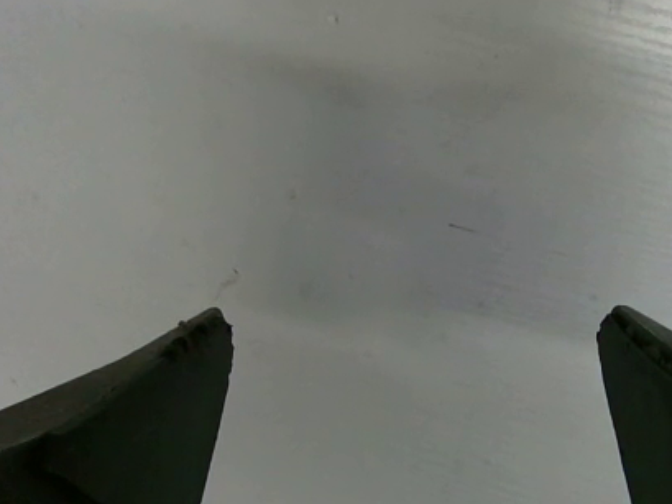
Q: how far away is pixel (296,255) from the camera in this shot
Give it in centimeters.
A: 24.8 cm
Q: Estimate how far from the lens pixel (419,490) is. Give it in centimeters.
A: 27.1 cm
Q: How far does pixel (260,276) sit from pixel (240,209) in centimeters?
A: 2.8 cm
